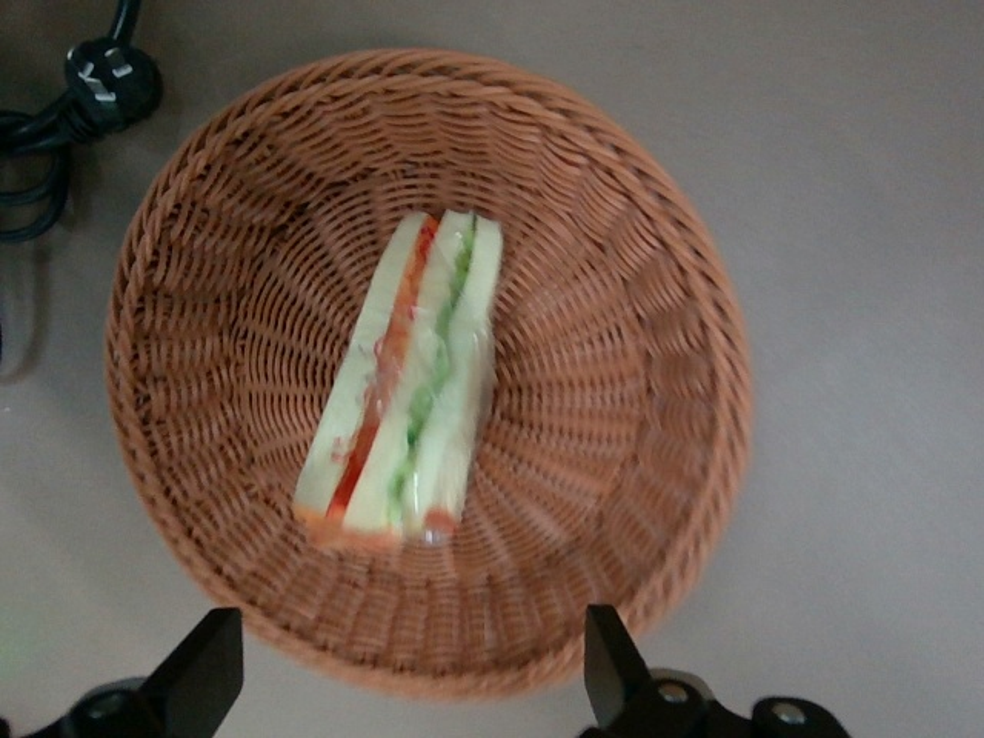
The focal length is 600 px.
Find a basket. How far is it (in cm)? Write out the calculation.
Position in the image: (615, 385)
Edge pixels: (158, 530), (694, 216)
Size in the image = sqrt((694 - 158)**2 + (530 - 216)**2) = 621 px
Real size ~ 28.6 cm
Depth = focal length * real size / size in the image = 600 * 28.6 / 621 = 27.6 cm
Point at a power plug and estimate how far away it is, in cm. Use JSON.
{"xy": [108, 77], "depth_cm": 28.1}
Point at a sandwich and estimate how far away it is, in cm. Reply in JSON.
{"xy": [403, 385], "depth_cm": 20.9}
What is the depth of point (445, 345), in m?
0.223
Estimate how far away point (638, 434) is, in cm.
28.9
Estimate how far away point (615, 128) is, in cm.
23.0
